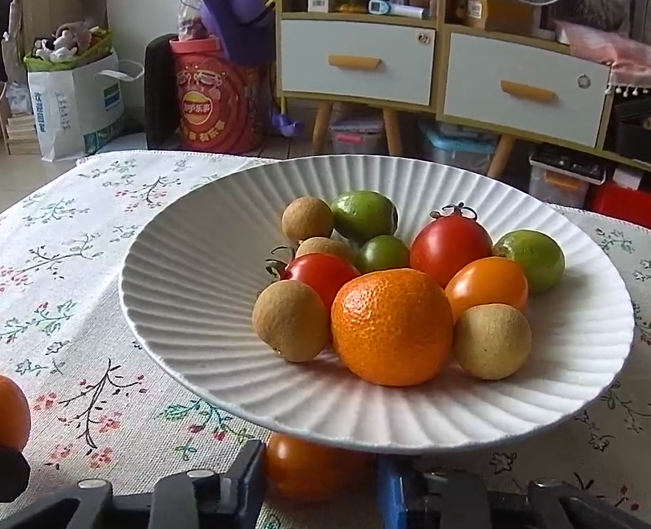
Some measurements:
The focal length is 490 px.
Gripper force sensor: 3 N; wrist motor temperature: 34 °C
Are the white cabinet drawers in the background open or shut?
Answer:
The drawers are shut.
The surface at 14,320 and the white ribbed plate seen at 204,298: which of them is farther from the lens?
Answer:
Looks like the surface at 14,320.
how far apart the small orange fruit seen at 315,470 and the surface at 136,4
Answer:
Somewhere around 1.725m.
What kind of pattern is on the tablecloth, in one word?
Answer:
Floral
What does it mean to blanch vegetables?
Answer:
Boil briefly, then cool in ice water.
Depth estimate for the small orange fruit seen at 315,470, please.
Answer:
About 0.136m.
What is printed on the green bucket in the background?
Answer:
The bucket is red, not green.
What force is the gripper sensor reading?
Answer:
The gripper force sensor reads 3 N.
